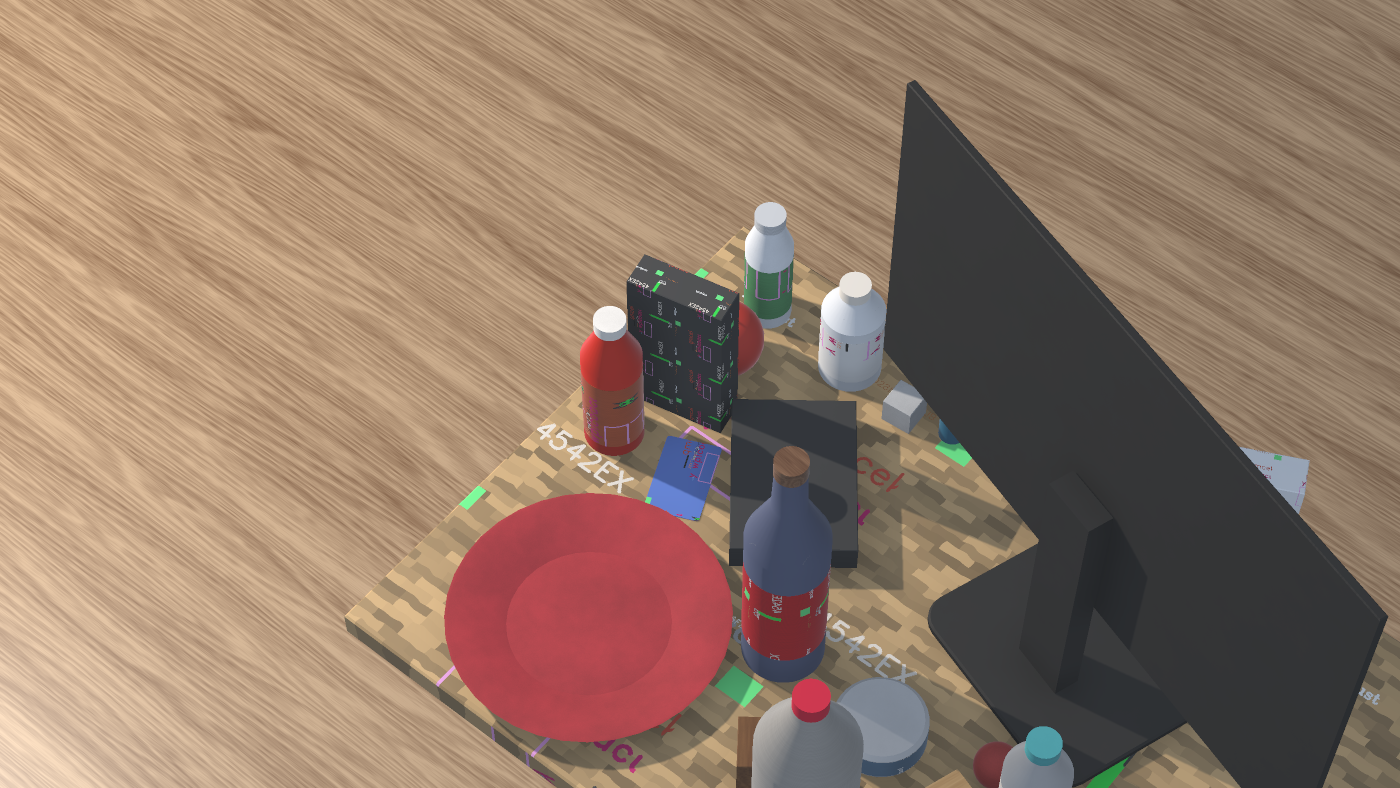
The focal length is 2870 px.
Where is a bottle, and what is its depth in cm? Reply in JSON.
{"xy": [612, 385], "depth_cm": 261.5}
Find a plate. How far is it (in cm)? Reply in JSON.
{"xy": [588, 617], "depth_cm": 260.4}
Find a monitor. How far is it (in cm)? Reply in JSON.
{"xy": [1108, 504], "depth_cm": 233.8}
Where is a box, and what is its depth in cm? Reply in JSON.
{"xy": [685, 341], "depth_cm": 263.1}
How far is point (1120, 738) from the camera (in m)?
2.526
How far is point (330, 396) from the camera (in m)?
3.587
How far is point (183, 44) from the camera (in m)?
3.925
